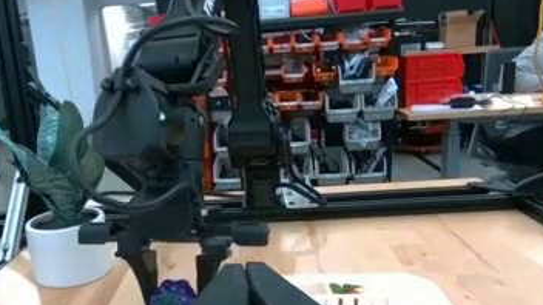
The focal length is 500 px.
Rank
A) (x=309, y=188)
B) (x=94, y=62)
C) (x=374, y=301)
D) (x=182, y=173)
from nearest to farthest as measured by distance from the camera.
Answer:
(x=374, y=301) → (x=182, y=173) → (x=309, y=188) → (x=94, y=62)

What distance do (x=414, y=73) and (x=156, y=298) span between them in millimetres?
2216

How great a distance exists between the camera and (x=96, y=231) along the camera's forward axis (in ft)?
1.504

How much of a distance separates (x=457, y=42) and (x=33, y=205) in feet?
12.146

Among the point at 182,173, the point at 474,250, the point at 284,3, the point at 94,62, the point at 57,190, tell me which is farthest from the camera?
the point at 94,62

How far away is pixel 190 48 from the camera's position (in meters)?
0.464

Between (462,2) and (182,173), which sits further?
(462,2)

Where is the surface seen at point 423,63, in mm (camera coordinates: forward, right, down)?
(2492, 686, -403)

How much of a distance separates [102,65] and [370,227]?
446.2 centimetres

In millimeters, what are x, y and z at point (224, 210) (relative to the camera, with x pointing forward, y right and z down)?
(771, -75, 90)

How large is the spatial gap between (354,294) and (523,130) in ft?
8.259

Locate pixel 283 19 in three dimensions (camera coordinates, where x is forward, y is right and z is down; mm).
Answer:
(2336, 39, -594)

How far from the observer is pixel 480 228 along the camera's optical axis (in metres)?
0.696

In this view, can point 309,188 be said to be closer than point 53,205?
No

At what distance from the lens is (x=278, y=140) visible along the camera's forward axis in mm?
744

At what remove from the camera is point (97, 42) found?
4686 mm

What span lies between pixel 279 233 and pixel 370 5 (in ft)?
5.955

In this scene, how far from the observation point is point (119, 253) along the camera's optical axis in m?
0.453

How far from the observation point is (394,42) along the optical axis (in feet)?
7.761

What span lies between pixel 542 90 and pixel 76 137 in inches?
103.43

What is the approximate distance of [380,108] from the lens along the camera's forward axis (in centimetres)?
236.9

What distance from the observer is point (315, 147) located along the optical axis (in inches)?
98.40

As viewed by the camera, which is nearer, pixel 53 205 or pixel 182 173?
pixel 182 173
